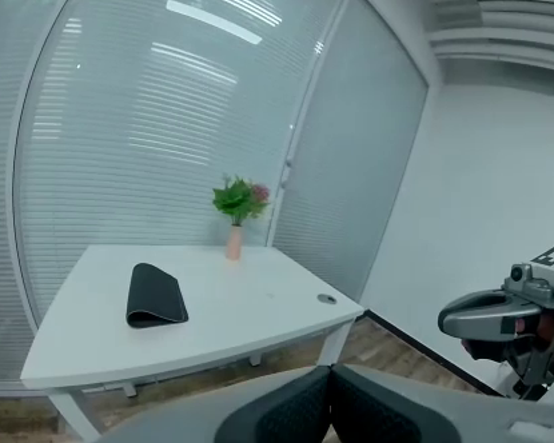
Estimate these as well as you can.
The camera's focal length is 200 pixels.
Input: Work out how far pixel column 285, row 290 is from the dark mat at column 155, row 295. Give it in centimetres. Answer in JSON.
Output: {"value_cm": 37.2}
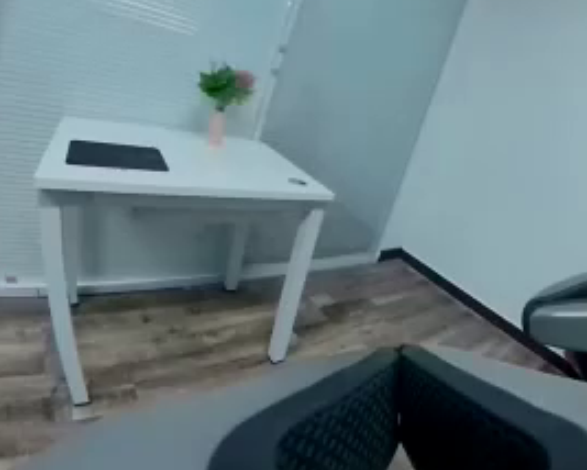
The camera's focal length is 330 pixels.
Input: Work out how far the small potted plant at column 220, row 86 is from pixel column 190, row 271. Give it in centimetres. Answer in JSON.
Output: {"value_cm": 96.3}
